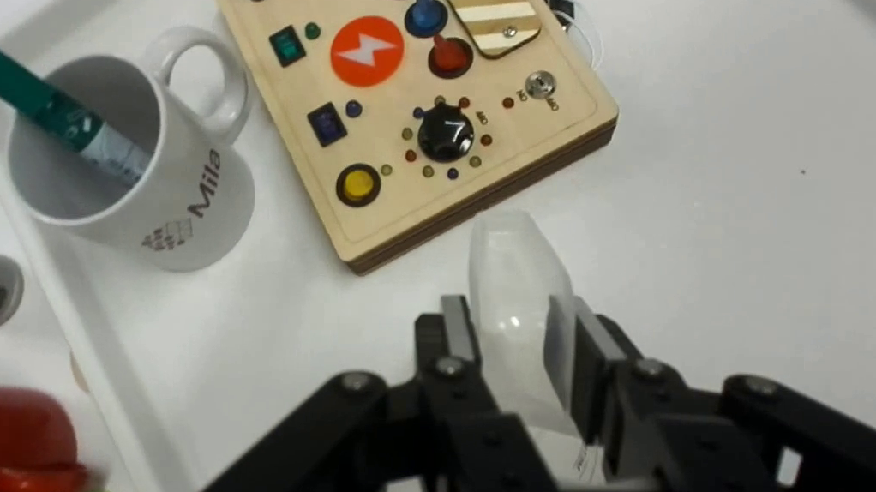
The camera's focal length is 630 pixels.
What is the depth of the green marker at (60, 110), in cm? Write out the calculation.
True size ≈ 1.9 cm
Endpoints: (46, 132), (70, 97)
Apparent size = √((70 − 46)² + (132 − 97)²) = 42 px
Depth = focal length × true size ÷ apparent size = 630 × 1.9 ÷ 42 = 28.5 cm
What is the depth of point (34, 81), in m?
0.273
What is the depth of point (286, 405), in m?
0.329
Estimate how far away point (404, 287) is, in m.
0.330
